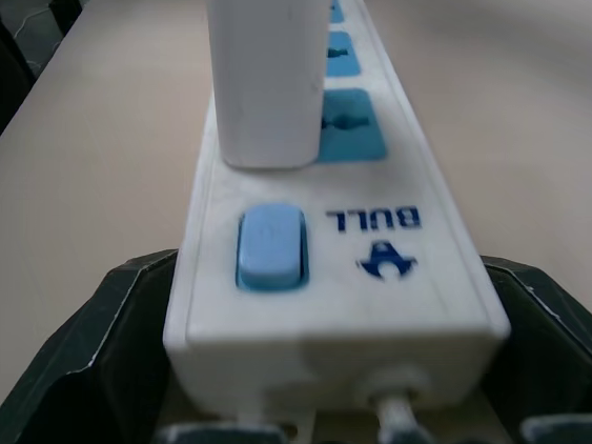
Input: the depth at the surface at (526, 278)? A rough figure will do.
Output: That's 7 centimetres.
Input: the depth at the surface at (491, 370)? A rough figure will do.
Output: That's 8 centimetres.
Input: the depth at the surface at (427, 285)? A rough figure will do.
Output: That's 7 centimetres.
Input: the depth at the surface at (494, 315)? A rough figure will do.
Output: That's 6 centimetres.
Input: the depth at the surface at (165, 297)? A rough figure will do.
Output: That's 8 centimetres.
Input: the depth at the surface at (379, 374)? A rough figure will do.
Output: That's 7 centimetres.
